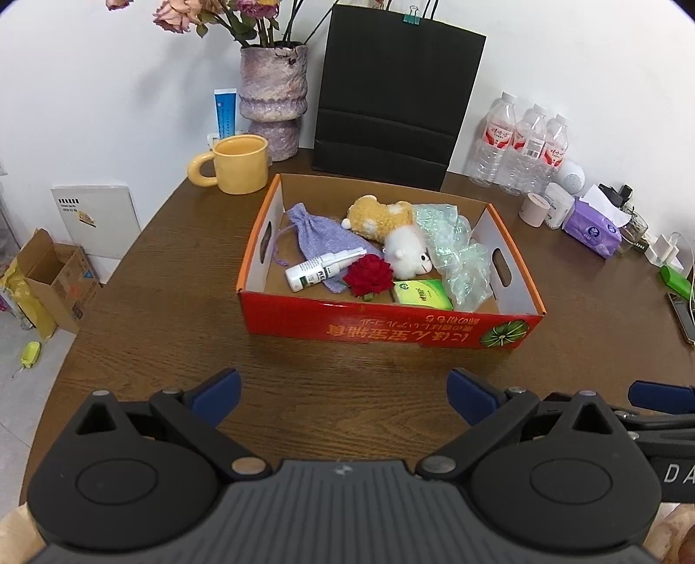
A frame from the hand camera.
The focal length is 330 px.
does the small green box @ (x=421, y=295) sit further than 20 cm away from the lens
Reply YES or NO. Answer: YES
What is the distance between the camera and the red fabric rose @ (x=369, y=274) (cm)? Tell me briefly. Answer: Around 38.2 cm.
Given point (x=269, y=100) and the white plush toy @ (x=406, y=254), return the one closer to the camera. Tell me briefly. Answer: The white plush toy @ (x=406, y=254), by the look of it.
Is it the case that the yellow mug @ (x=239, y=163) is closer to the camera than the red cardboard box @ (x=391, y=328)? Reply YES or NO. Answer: NO
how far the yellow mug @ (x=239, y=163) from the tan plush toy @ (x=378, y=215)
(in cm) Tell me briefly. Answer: ~24.2 cm
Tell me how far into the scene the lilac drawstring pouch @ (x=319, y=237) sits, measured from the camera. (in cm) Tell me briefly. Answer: Depth: 43.1 cm.
